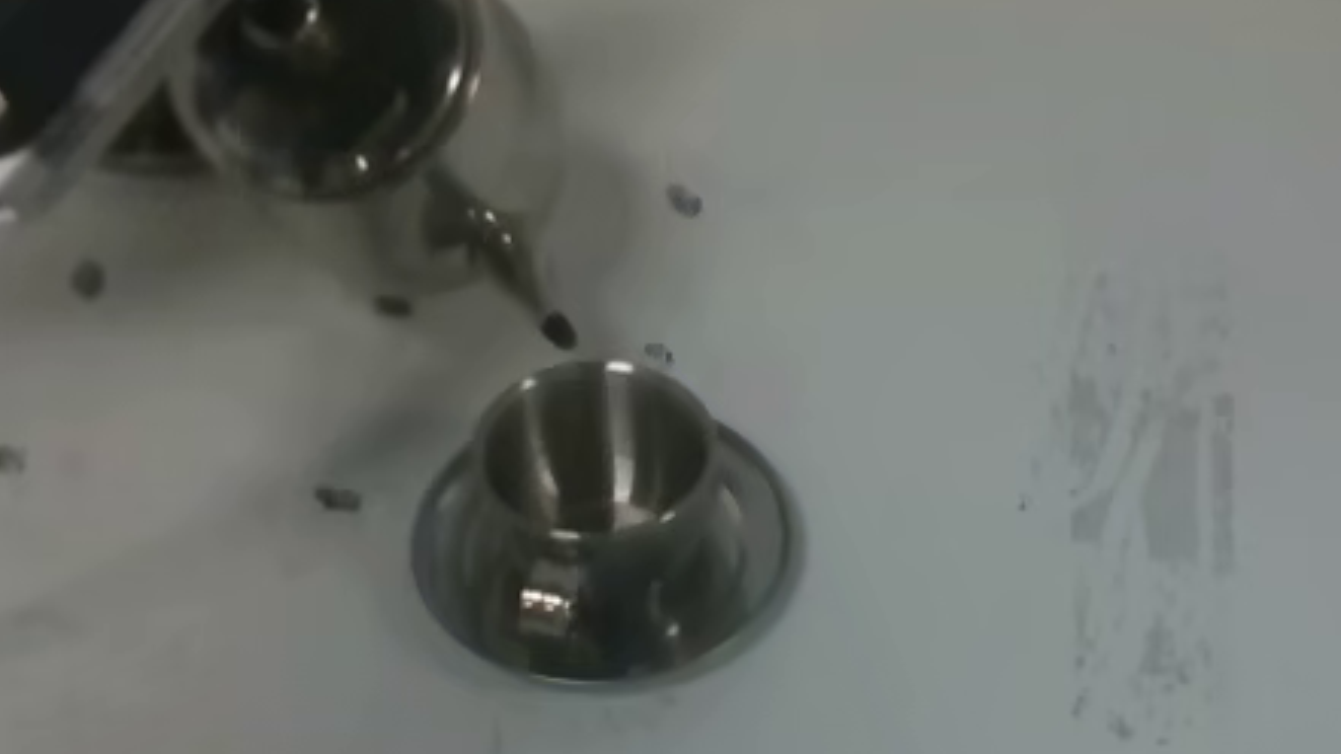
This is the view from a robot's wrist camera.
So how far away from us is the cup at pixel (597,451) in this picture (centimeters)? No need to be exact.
Roughly 46 centimeters.

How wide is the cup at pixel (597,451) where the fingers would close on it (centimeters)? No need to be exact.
Roughly 5 centimeters.

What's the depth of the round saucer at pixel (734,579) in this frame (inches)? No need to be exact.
Roughly 18 inches.

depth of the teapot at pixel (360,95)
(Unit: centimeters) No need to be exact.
Roughly 38 centimeters.

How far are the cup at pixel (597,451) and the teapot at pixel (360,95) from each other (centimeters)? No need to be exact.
Roughly 11 centimeters.

